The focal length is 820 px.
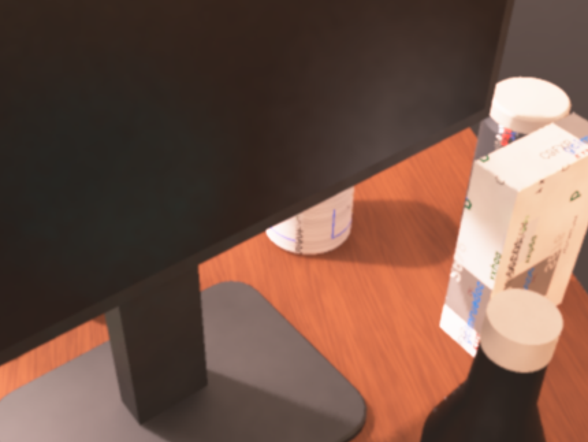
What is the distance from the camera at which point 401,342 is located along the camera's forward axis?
621 millimetres

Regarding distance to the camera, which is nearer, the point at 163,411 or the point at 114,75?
the point at 114,75

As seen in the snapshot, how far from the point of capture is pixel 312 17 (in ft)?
1.400

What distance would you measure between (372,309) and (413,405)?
0.300 ft

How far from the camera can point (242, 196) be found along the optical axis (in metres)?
0.471

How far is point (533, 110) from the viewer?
1.997ft

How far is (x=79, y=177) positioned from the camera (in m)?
0.387

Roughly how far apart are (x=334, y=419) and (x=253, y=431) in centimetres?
5.5

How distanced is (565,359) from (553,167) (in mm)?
168

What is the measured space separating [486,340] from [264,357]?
0.279 meters

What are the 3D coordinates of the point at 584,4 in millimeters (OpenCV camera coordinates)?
(816, -607, 2314)

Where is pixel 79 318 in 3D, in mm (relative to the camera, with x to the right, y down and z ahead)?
(-116, 53, 441)

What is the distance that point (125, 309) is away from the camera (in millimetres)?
476

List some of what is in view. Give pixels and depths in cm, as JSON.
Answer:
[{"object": "bottle", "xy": [488, 429], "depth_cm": 36.2}, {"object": "box", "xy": [525, 221], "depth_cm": 53.3}]

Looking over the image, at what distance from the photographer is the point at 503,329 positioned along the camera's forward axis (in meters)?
0.330

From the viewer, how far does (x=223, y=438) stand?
1.785 ft

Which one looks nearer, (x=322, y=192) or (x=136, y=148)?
(x=136, y=148)
